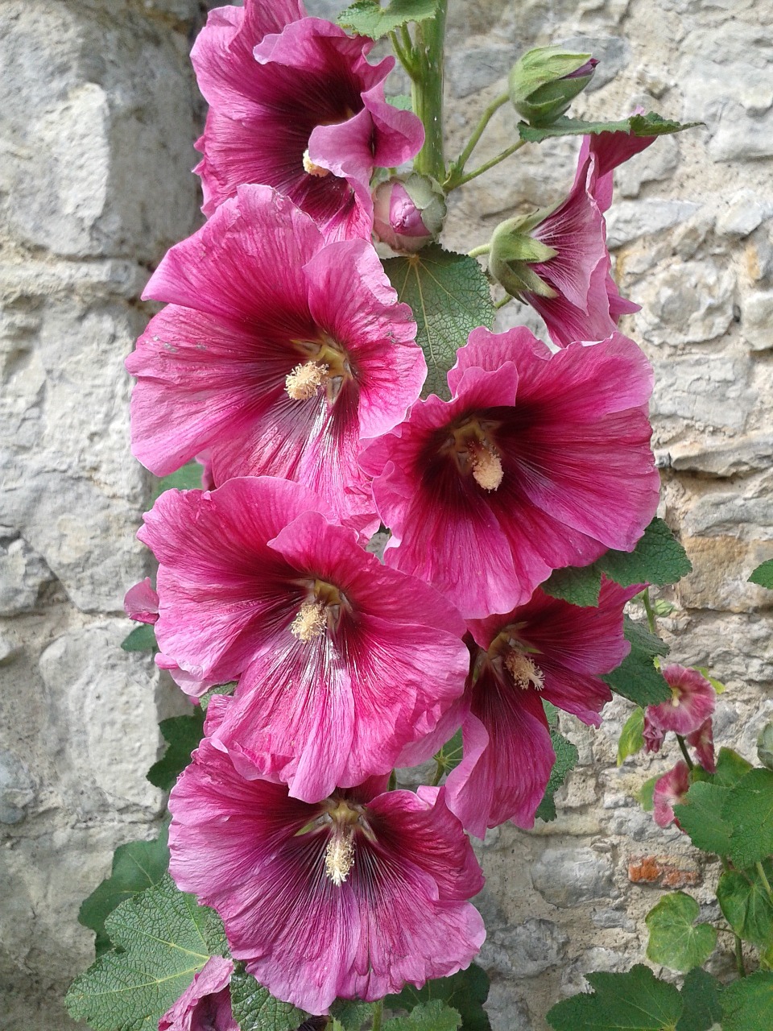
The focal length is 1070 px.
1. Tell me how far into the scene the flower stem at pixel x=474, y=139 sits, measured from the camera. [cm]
34.8
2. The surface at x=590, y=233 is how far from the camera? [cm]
31.7
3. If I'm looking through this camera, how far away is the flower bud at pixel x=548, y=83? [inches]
12.9
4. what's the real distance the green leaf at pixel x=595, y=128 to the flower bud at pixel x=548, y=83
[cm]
2.9
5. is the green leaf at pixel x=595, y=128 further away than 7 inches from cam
Yep
